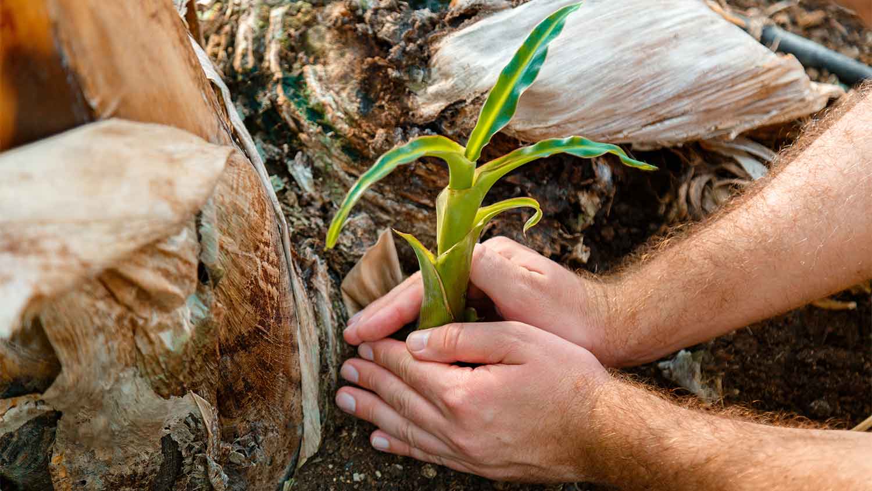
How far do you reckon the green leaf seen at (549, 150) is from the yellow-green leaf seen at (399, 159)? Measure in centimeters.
I get 11.2 centimeters.
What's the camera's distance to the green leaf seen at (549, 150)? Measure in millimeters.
About 581 millimeters.
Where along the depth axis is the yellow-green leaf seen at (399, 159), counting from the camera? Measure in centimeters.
That's 53.6 centimeters.
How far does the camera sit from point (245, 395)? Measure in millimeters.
About 645 millimeters.
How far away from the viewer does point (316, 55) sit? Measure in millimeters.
Point (316, 55) sits about 866 millimeters away.
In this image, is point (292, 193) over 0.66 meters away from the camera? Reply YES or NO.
YES
